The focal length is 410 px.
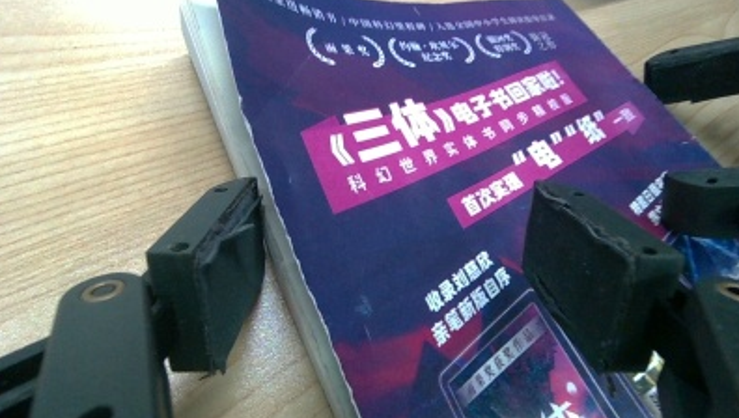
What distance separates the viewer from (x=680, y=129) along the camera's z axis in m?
0.174

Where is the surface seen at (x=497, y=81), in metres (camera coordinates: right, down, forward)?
(0.049, -0.049, 0.156)

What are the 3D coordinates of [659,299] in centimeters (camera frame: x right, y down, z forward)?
(4.8, 1.5, 6.7)

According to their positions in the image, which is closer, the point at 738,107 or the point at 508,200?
the point at 508,200

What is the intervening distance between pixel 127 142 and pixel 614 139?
0.562 ft

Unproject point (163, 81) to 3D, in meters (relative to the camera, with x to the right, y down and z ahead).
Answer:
(-0.065, -0.040, 0.127)

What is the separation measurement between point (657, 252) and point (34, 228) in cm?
13.2

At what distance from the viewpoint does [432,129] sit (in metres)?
0.132

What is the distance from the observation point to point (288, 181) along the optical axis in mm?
99

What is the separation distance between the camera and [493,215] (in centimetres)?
12.2

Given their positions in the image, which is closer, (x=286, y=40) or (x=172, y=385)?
(x=172, y=385)

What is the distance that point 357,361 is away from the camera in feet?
0.287

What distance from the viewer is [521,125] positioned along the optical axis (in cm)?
14.6

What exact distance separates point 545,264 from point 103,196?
0.111 m

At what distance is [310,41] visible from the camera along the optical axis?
0.130 m

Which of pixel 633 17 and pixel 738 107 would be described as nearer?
pixel 738 107

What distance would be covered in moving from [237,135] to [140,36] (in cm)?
5.9

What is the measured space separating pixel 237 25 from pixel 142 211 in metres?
0.057

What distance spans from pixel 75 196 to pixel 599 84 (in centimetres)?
19.6

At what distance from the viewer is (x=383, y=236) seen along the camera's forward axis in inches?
4.15

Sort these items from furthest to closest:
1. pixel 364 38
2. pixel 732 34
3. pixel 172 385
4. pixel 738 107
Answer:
pixel 732 34 > pixel 738 107 > pixel 364 38 > pixel 172 385

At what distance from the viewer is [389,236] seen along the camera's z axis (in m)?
0.106

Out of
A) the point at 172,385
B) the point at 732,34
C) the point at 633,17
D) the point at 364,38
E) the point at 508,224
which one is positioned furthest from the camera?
the point at 732,34
